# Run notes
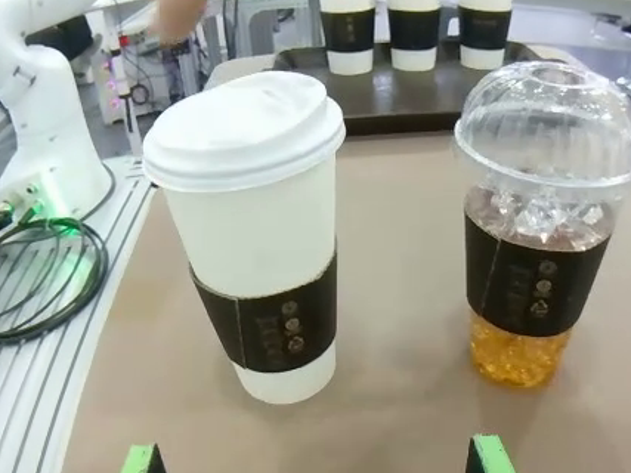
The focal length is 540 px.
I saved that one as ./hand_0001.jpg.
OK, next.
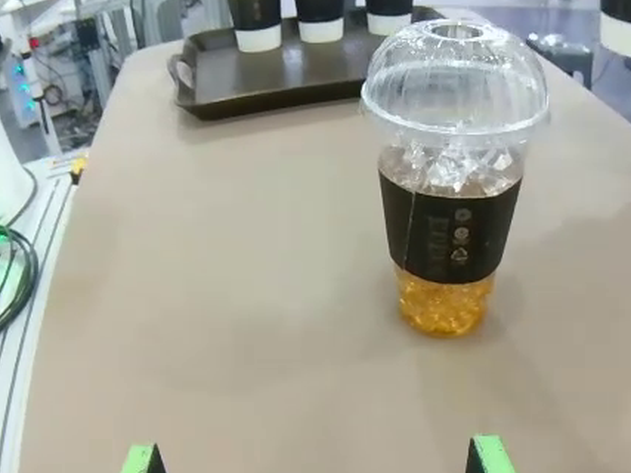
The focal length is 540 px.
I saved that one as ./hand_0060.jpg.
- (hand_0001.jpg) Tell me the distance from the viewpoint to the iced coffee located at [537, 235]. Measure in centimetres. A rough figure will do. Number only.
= 22
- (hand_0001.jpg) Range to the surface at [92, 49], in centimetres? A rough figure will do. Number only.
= 297
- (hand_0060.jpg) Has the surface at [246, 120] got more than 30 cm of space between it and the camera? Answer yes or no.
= Yes
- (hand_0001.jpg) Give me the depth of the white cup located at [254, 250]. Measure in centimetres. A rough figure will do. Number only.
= 23
